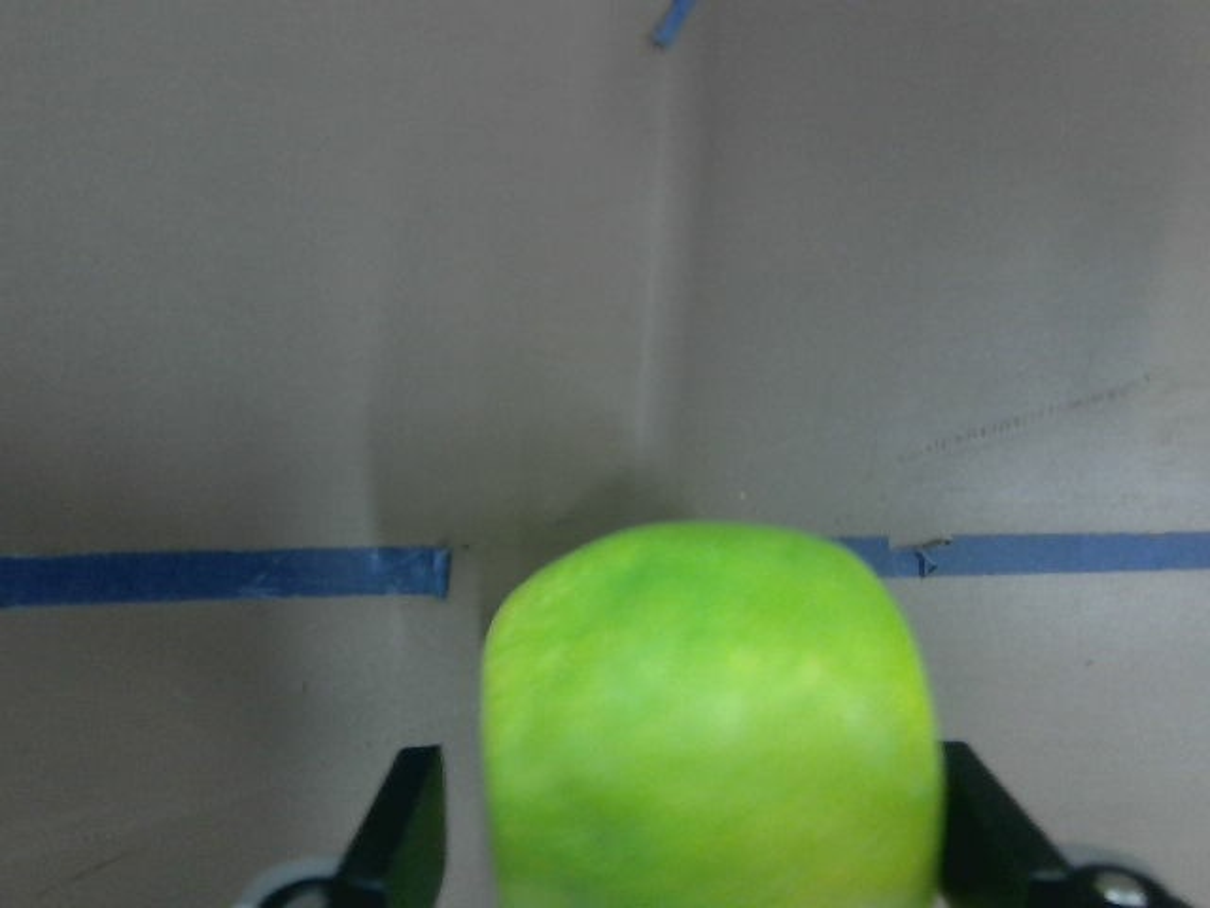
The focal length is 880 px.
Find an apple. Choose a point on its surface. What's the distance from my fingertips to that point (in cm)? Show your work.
Where the fingertips would meet: pixel (678, 772), depth ~ 16.0 cm
Apple: pixel (711, 733), depth ~ 14.4 cm
Forward = object depth - fingertip depth = 14.4 - 16.0 = -1.6 cm
Right of the fingertips ~ 0.4 cm
Down from the fingertips ~ -1.2 cm
Straight-line distance = sqrt(forward**2 + right**2 + down**2) = sqrt((-1.6)**2 + 0.4**2 + (-1.2)**2) = 2.0 cm
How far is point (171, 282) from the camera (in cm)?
16.5
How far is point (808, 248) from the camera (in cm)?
19.1
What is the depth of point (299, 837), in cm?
19.7
